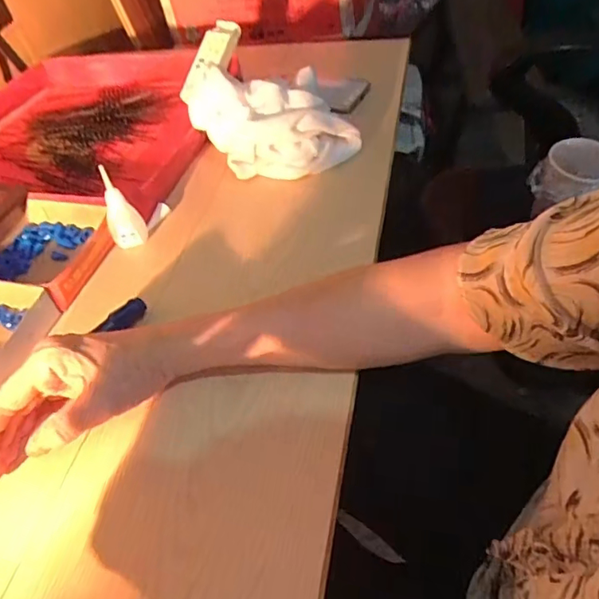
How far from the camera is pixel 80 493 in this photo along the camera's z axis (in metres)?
0.365

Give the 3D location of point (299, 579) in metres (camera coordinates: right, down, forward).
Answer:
(0.000, 0.174, 0.324)

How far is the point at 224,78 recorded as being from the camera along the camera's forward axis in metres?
0.563

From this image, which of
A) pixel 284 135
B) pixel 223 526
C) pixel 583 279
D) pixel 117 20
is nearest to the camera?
pixel 583 279

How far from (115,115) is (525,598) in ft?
2.194

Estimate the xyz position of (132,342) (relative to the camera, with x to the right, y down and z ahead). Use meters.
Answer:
(-0.123, 0.032, 0.386)

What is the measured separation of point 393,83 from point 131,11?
18.82 inches

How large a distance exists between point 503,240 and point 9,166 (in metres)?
0.615

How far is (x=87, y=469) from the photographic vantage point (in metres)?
0.376

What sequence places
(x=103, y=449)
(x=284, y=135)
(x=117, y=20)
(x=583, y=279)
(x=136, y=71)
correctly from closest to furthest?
(x=583, y=279) → (x=103, y=449) → (x=284, y=135) → (x=136, y=71) → (x=117, y=20)

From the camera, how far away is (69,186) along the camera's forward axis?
0.611m

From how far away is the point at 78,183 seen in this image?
613mm

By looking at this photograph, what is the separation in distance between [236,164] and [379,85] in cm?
51.4

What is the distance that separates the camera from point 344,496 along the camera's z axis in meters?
0.549

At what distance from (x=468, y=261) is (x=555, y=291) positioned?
2.63 inches

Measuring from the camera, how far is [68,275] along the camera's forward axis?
1.575ft

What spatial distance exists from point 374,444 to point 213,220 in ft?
1.007

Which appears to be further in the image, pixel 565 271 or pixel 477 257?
pixel 477 257

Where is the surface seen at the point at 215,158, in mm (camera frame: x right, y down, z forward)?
(-99, -165, 612)

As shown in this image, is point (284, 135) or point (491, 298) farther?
point (284, 135)

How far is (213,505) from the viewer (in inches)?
13.85

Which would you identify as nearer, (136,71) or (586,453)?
(586,453)

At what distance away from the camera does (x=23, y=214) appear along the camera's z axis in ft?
1.878
